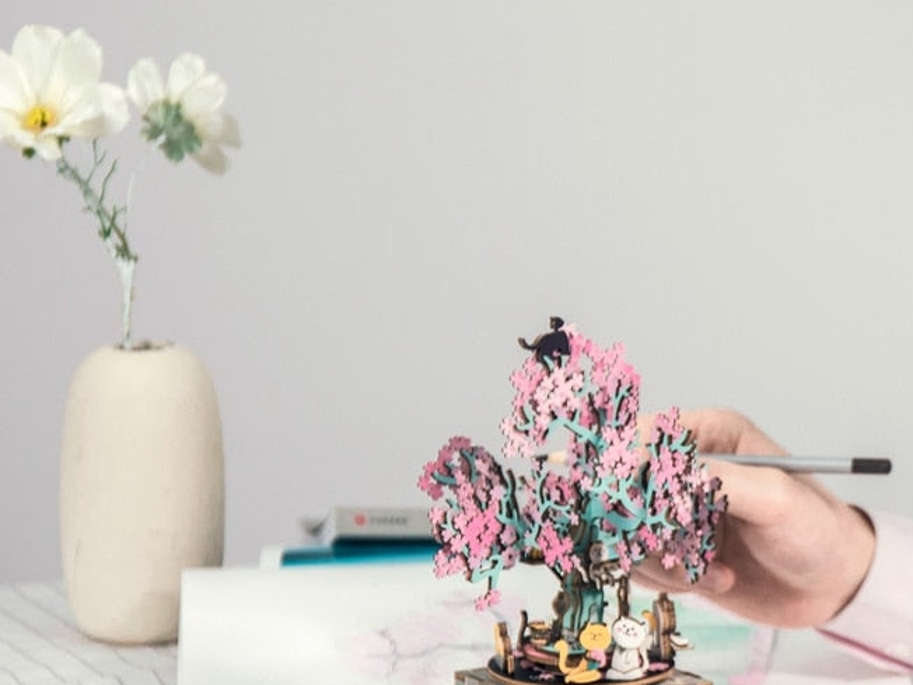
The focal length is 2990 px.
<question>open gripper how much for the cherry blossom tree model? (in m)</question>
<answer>0.1 m</answer>
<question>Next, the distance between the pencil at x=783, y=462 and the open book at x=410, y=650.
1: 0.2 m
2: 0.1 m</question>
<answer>1</answer>
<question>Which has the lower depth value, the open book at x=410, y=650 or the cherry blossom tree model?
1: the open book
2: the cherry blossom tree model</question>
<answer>2</answer>
